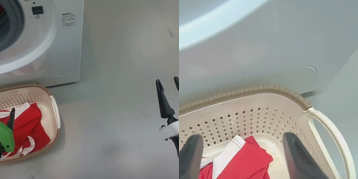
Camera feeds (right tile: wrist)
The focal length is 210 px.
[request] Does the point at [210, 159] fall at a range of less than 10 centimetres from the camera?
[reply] no
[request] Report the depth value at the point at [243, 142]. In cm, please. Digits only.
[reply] 32.5
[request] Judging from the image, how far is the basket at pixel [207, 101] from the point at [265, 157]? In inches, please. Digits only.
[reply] 5.2
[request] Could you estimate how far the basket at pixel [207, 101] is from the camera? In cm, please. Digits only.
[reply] 26.5
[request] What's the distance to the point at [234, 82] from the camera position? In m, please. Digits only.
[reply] 0.285
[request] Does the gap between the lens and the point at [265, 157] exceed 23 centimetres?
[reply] yes
